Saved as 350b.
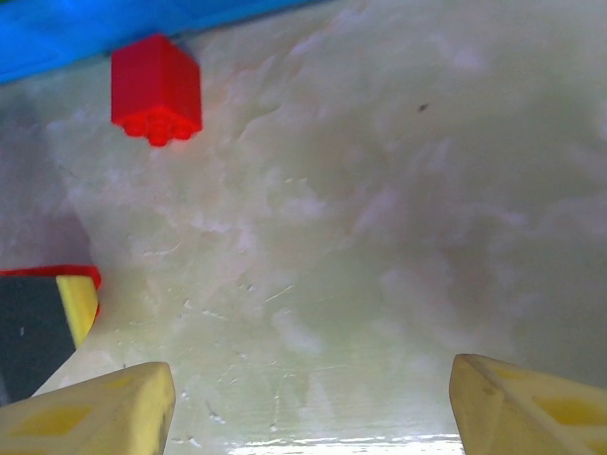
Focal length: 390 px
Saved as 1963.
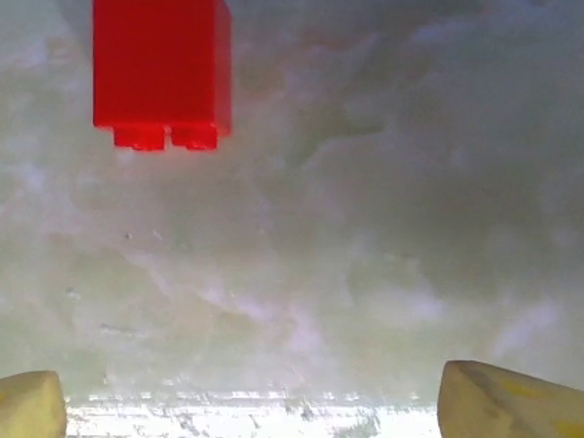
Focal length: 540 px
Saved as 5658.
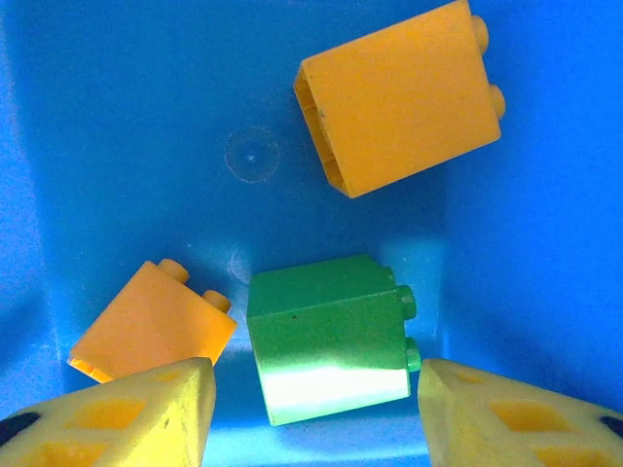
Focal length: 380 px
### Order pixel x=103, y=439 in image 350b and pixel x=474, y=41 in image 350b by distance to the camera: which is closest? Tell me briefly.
Pixel x=103, y=439 in image 350b.

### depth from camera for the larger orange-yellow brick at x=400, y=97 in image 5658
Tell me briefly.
84 mm.

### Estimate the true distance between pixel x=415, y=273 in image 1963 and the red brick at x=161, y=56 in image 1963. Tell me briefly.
Straight line: 95 mm.

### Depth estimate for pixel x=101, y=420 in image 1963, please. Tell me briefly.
Approximately 171 mm.

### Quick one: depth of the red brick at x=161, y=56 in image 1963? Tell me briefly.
131 mm or so.

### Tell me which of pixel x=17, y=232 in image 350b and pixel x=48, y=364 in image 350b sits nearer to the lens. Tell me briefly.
The closer one is pixel x=48, y=364 in image 350b.

